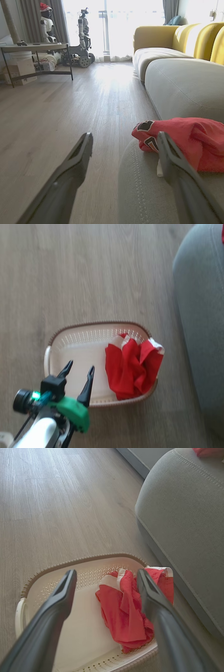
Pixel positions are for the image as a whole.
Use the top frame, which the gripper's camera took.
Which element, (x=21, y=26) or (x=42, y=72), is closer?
(x=42, y=72)

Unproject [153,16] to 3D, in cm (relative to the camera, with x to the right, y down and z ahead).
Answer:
(86.2, -201.3, 337.6)

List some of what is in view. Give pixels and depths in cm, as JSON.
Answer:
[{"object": "side table", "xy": [35, 48], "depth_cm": 198.5}]

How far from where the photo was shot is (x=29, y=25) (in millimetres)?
3275

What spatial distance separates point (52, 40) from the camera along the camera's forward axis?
9.981 ft

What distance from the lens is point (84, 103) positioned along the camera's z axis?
1556 mm

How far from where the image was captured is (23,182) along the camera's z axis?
76.1cm

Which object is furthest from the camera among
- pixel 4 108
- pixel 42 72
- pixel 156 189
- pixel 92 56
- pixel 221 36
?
pixel 92 56

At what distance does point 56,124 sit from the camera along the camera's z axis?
1.226 meters

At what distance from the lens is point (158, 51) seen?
77.02 inches

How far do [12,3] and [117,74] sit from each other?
2.301 meters

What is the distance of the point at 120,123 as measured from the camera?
1183 mm

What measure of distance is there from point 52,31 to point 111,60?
4.304 feet

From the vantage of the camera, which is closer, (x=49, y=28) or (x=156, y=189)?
(x=156, y=189)

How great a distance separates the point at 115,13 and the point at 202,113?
354.9 cm

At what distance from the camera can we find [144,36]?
2617 mm

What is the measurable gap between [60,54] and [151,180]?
3609 millimetres

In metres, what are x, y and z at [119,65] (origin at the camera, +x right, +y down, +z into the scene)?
(0.154, -0.895, 3.210)
